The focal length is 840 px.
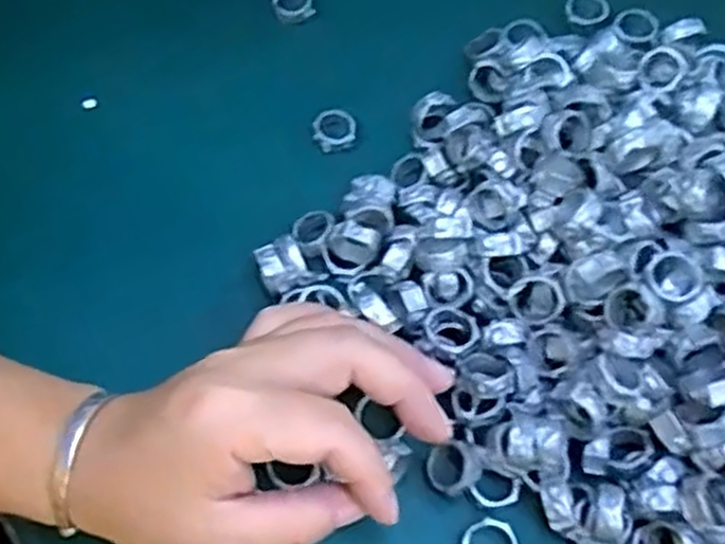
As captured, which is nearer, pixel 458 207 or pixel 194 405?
pixel 194 405

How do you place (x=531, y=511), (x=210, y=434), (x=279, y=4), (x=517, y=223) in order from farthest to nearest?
(x=279, y=4) → (x=517, y=223) → (x=531, y=511) → (x=210, y=434)

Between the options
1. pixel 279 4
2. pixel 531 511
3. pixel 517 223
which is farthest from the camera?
pixel 279 4

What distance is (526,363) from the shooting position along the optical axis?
0.35 meters

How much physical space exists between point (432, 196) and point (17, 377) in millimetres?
199

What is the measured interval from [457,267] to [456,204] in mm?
38

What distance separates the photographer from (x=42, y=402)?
0.30 metres

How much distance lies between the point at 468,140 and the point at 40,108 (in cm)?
25.3

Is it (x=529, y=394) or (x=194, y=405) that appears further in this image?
(x=529, y=394)

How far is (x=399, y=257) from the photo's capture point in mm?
368

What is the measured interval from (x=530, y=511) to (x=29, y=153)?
339 millimetres

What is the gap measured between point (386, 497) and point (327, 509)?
0.02m

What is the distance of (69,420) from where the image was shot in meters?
0.30

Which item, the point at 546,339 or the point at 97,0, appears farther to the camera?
the point at 97,0

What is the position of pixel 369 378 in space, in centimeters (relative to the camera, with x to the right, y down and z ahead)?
(0.2, 3.7, 29.0)

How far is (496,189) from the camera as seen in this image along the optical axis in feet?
1.23

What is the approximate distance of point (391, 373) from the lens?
29.1 centimetres

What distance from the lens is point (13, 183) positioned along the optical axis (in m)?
0.48

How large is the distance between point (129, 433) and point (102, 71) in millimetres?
270

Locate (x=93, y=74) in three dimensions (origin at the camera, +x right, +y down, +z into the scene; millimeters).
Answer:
(-156, -115, 477)

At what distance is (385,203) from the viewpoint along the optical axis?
385 millimetres

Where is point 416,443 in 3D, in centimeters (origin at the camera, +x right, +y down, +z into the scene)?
(2.2, 7.1, 34.8)

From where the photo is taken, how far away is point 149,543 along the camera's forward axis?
0.28 m
